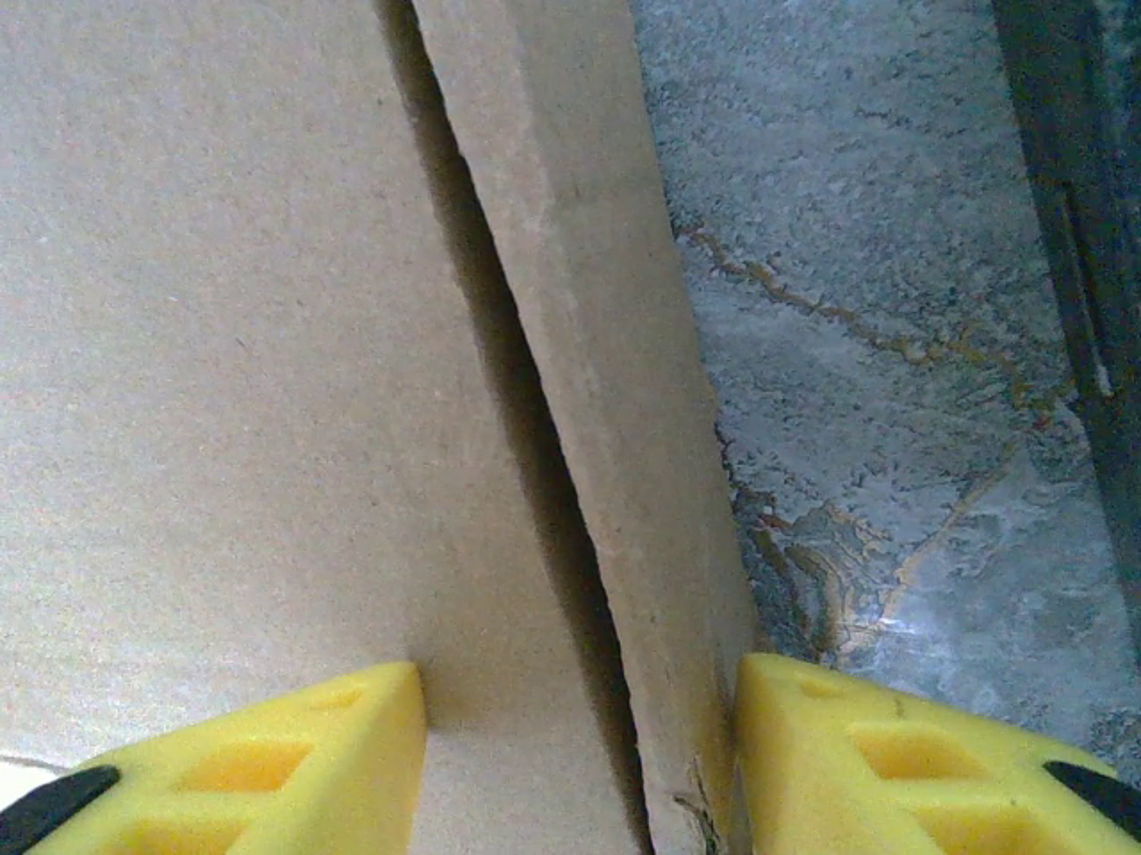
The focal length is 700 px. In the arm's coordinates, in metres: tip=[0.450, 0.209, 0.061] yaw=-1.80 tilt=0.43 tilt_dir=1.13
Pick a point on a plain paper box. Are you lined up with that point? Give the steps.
Plain paper box: pixel (287, 437)
Where the gripper would land: (586, 682)
Error right in the image ≈ -0.044 m
Error up in the image ≈ 0.031 m
Image right, in the arm's axes = (cos(yaw), sin(yaw)) = (cos(-1.80), sin(-1.80)) = (-0.227, -0.974)
Image up, in the arm's axes = (-sin(yaw), cos(yaw)) = (0.974, -0.227)
Move = error right × image right + error up × image up = -0.044 × (-0.227, -0.974) + 0.031 × (0.974, -0.227) = (0.040, 0.036) m
Target = tip + move = (0.450, 0.209) + (0.040, 0.036) = (0.490, 0.245) m
Distance to move = √(0.040² + 0.036²) = 0.054 m
Lined up (within 0.02 m)? 0.054 ≥ 0.02, so no
